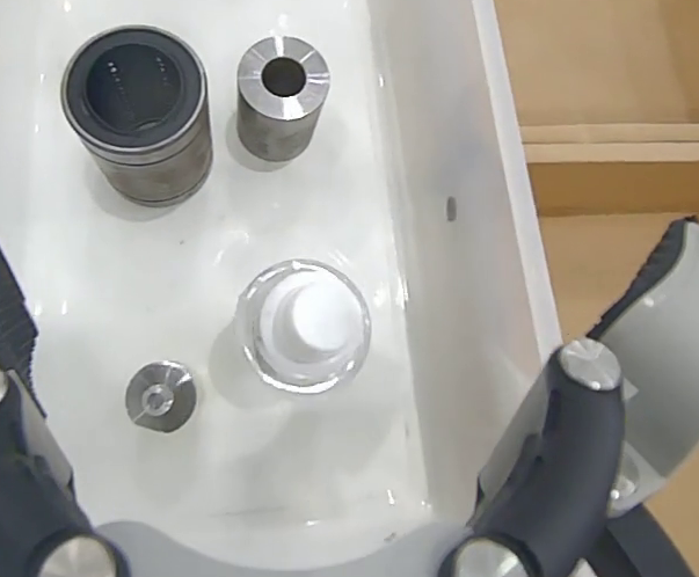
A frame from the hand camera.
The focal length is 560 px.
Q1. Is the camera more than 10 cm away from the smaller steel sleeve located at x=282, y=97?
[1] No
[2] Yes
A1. 2

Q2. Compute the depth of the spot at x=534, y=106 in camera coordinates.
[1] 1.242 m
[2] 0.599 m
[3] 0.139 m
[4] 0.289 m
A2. 4

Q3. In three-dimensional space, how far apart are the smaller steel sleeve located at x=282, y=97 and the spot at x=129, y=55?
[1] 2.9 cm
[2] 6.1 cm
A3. 2

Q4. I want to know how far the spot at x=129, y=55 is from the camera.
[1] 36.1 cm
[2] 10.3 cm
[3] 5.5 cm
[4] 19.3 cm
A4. 4

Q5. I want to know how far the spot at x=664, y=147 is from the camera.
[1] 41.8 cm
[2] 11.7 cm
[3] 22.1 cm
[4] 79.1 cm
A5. 3

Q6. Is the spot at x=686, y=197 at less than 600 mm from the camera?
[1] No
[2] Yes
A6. 2

